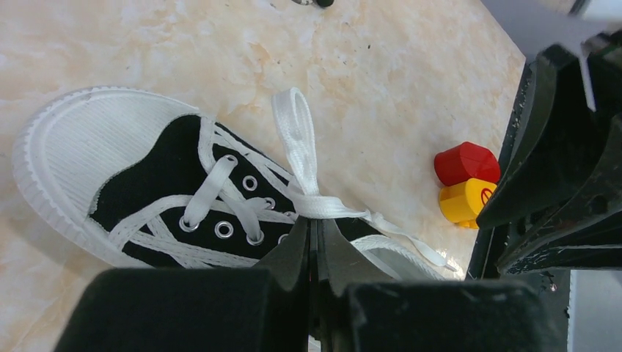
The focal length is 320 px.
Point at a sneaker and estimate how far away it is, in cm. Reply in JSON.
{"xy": [141, 179], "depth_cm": 15.1}
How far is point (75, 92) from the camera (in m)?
0.153
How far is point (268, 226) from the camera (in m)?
0.167
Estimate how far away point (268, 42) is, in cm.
26.8
